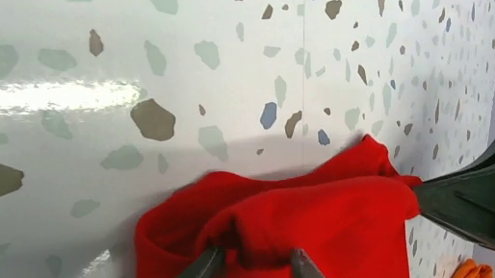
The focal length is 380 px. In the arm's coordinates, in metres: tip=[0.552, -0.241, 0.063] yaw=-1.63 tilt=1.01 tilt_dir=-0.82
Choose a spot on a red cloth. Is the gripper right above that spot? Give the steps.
Red cloth: at (344, 212)
Spot straight below the gripper: (255, 252)
Gap right in the image ≈ 0.061 m
Gap up in the image ≈ 0.006 m
Image right, in the arm's axes = (cos(yaw), sin(yaw)) = (cos(-1.63), sin(-1.63)) = (-0.059, -0.998)
Image up, in the arm's axes = (-sin(yaw), cos(yaw)) = (0.998, -0.059)
Move = gap right × image right + gap up × image up = 0.061 × (-0.059, -0.998) + 0.006 × (0.998, -0.059) = (0.002, -0.061) m
Target = tip + move = (0.552, -0.241) + (0.002, -0.061) = (0.554, -0.302) m
Distance to move = √(0.002² + (-0.061)²) = 0.061 m
Lined up (within 0.02 m)? 0.061 ≥ 0.02, so no
